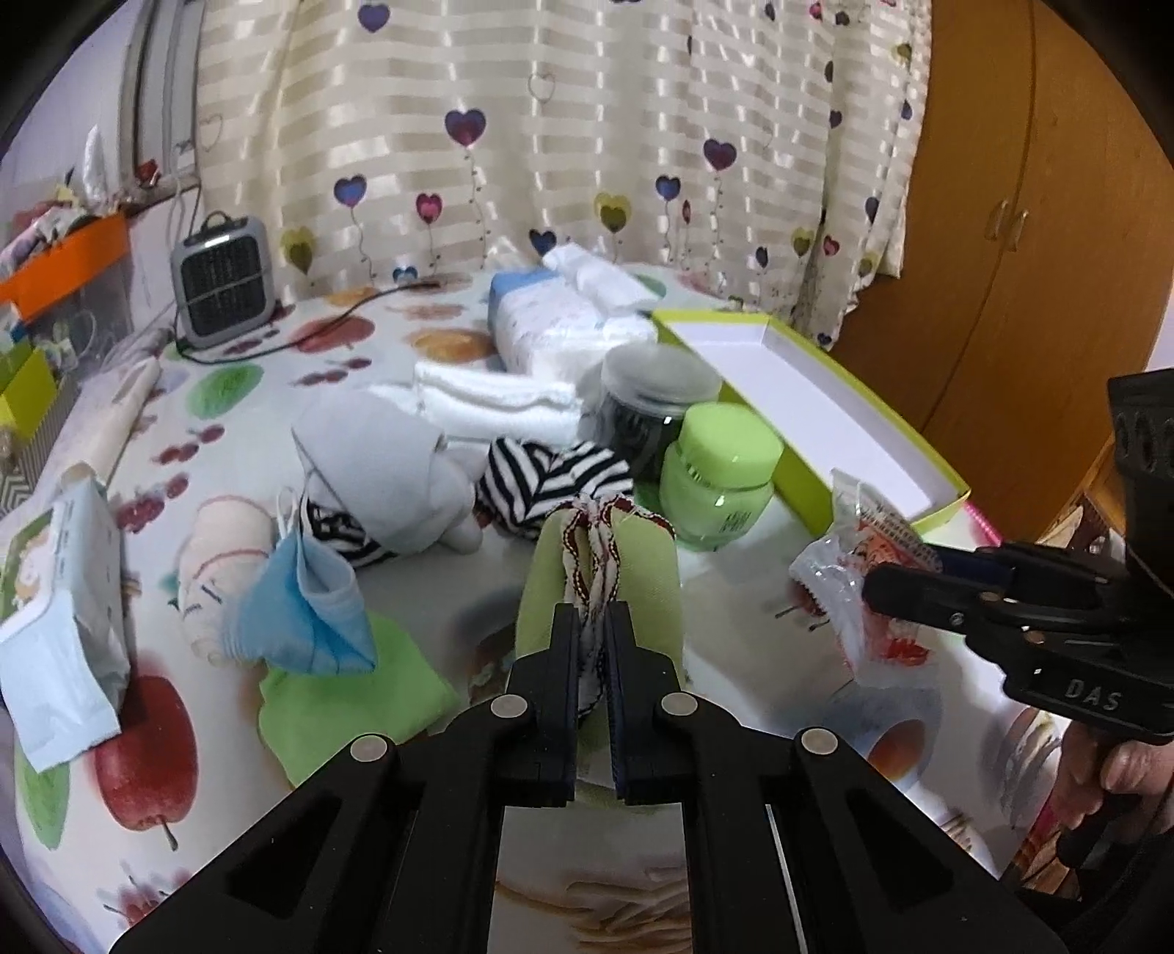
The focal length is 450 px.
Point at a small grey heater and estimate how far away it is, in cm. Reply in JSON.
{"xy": [242, 279], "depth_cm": 33.7}
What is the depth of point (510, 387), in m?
0.25
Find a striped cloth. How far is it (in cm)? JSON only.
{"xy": [527, 481], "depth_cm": 21.2}
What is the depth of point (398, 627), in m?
0.17
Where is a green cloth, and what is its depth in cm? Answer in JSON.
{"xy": [312, 717], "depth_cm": 13.8}
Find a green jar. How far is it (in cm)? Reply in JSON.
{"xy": [723, 459], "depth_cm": 19.7}
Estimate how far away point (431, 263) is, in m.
0.58
